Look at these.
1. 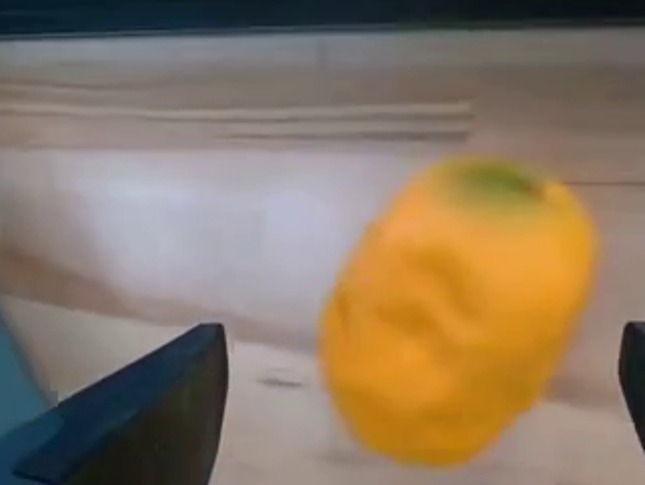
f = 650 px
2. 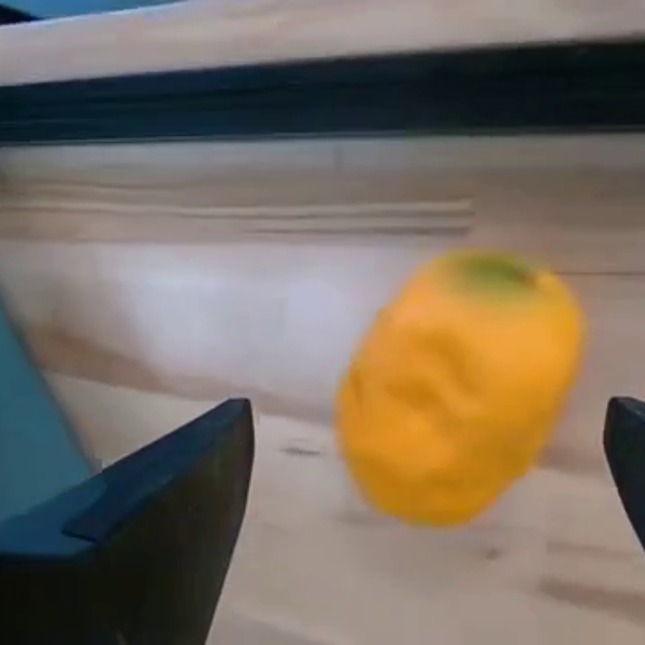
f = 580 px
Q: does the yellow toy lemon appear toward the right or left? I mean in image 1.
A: right
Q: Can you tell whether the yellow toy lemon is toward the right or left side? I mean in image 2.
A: right
